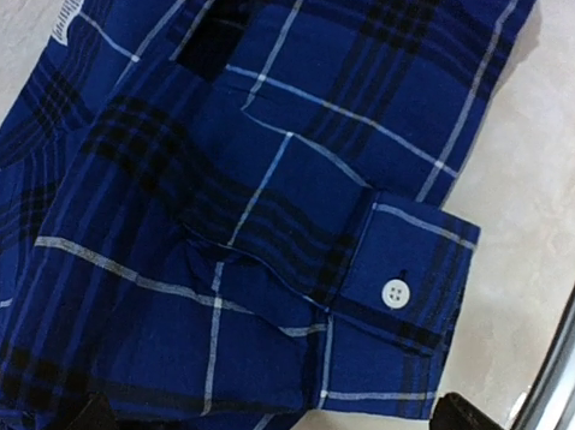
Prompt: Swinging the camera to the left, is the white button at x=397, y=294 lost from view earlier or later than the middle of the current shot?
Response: earlier

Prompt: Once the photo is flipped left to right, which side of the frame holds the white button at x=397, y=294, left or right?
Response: left

